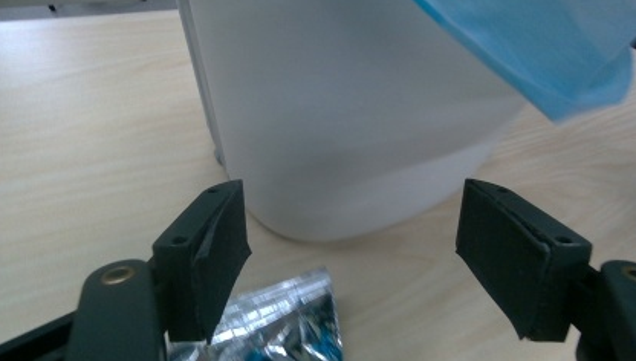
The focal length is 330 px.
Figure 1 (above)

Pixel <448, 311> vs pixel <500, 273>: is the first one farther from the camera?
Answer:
Yes.
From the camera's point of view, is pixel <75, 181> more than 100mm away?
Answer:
Yes.
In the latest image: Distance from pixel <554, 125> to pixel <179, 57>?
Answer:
354mm.
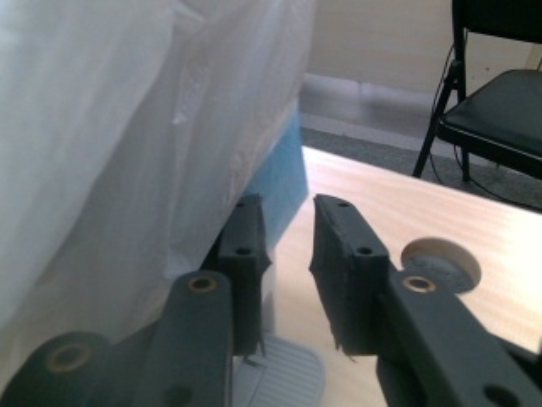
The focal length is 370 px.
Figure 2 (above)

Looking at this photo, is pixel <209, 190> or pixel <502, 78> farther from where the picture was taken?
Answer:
Pixel <502, 78>.
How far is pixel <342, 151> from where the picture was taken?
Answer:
1530mm.
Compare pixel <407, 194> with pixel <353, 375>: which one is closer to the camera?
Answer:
Pixel <353, 375>.
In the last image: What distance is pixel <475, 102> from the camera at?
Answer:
890mm.
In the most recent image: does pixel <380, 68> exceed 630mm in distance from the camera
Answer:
Yes.
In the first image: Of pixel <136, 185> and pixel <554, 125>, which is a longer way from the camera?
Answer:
Pixel <554, 125>.
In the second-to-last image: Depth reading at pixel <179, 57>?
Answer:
311mm.
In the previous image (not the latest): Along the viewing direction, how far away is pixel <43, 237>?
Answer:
186mm.
